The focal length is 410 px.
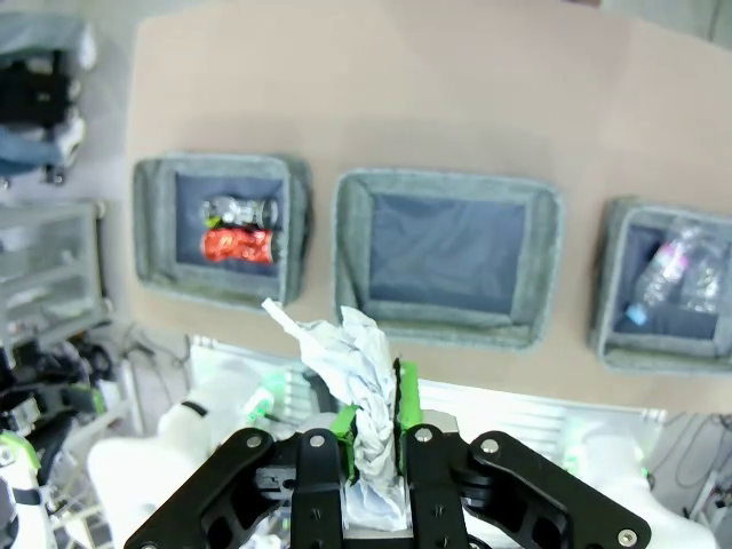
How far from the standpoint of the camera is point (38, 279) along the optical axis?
4.872 ft

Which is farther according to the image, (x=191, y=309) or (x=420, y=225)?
(x=191, y=309)

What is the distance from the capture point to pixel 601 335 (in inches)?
18.95

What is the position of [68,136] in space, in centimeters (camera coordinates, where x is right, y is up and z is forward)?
(-153.3, 76.4, 168.8)

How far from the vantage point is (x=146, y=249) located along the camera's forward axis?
660 millimetres

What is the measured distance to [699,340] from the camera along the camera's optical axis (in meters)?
0.509

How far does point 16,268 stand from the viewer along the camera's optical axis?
1613 mm

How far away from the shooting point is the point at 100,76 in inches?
64.28

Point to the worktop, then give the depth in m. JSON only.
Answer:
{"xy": [458, 92], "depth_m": 0.527}

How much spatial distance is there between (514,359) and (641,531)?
568 mm

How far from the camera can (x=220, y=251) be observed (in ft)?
2.037

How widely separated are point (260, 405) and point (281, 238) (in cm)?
42.5

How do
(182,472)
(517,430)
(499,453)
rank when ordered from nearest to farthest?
(499,453) → (182,472) → (517,430)

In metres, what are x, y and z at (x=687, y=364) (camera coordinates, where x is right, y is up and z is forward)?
(0.472, -0.116, 0.477)

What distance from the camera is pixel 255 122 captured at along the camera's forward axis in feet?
1.994

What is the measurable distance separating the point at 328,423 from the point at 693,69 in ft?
2.241

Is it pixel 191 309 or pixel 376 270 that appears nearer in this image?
pixel 376 270

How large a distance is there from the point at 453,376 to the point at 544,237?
254 millimetres
